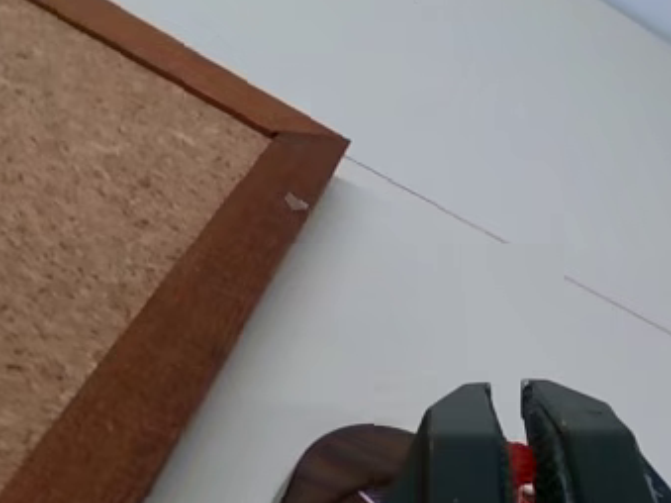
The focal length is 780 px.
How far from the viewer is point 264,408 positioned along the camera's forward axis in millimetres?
162

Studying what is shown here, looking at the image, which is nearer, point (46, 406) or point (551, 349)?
point (46, 406)

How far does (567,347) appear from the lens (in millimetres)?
233

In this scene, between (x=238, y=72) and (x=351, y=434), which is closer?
(x=351, y=434)

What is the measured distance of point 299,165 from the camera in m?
0.211

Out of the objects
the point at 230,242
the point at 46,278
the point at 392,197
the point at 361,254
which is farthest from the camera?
the point at 392,197

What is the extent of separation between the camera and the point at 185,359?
14.5cm

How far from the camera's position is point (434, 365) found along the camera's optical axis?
196mm

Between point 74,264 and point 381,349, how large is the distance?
7.4cm

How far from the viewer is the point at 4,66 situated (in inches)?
7.49

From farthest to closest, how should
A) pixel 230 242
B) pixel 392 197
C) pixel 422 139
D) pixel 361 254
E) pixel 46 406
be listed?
pixel 422 139
pixel 392 197
pixel 361 254
pixel 230 242
pixel 46 406

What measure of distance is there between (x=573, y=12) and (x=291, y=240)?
0.410 meters

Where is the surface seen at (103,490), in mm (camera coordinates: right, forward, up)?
(-35, 119, -36)

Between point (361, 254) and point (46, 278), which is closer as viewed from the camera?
point (46, 278)

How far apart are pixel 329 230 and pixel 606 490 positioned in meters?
0.157

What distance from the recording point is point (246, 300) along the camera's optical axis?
0.163m

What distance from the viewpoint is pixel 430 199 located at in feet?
0.852

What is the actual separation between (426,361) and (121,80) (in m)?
0.104

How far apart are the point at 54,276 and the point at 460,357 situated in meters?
0.103

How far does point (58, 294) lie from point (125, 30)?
0.100 meters

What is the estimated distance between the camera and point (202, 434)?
0.495ft

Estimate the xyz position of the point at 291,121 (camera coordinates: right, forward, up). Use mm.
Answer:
(-12, 225, 36)

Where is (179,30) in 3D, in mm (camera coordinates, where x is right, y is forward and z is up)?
(-48, 261, 69)
